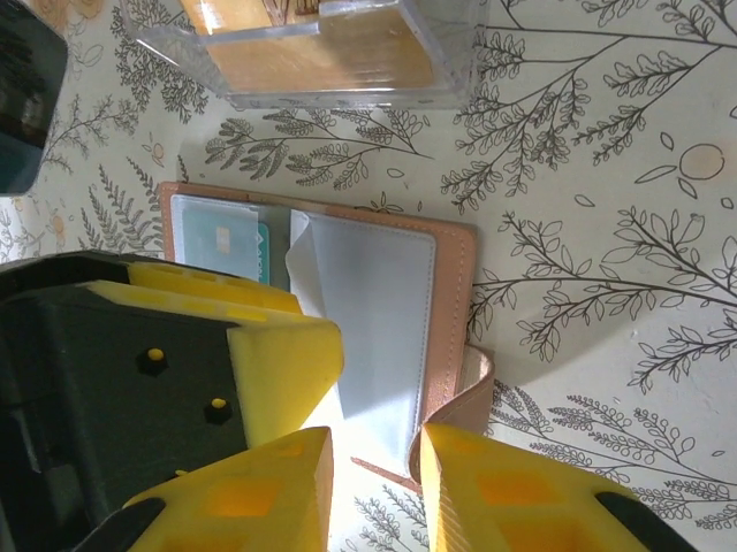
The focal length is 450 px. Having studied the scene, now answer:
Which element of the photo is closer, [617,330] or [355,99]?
[617,330]

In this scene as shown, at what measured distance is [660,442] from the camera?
12.9 cm

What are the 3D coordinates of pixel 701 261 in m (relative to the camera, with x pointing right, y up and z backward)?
(0.085, 0.004, -0.115)

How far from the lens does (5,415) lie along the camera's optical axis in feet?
0.291

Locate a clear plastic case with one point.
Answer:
[335,69]

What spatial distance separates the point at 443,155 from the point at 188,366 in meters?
0.099

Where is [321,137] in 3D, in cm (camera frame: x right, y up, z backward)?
(-1.9, 5.2, -16.8)

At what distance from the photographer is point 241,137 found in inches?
7.48

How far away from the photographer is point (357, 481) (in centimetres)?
19.8

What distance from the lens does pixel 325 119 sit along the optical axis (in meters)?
0.166

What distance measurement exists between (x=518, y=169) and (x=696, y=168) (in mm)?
44

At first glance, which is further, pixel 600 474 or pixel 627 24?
pixel 600 474

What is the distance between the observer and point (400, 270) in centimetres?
15.2

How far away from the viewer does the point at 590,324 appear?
13.3 centimetres

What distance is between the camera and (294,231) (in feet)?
0.572

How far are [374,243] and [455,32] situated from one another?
0.227 ft

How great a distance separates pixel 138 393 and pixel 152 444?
0.012m

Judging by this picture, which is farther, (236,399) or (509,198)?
(509,198)
